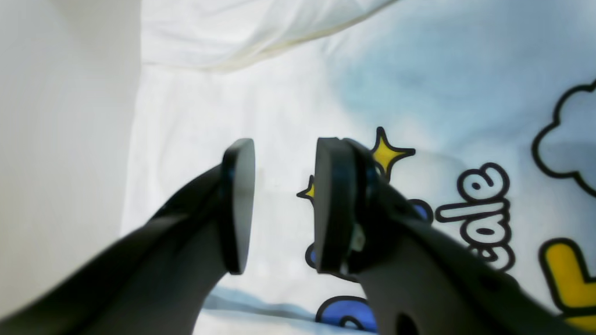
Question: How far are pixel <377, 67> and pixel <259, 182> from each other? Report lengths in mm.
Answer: 98 mm

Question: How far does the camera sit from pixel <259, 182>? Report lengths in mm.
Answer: 202 mm

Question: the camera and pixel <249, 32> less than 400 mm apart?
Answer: yes

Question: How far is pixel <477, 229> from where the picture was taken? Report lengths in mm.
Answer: 169 mm

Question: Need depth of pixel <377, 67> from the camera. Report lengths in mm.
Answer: 179 mm

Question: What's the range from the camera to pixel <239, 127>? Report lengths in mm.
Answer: 202 mm

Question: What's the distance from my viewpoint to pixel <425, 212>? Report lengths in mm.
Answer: 176 mm

